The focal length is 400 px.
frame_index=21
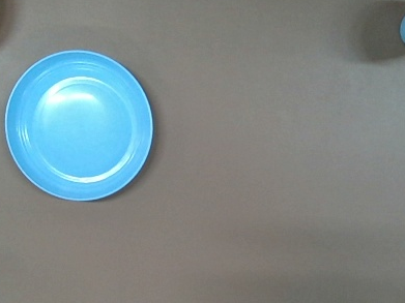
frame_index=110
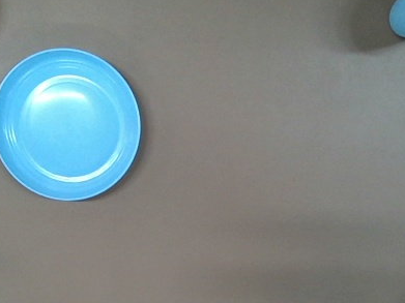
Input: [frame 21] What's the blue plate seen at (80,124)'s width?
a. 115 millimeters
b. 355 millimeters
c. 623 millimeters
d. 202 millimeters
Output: d. 202 millimeters
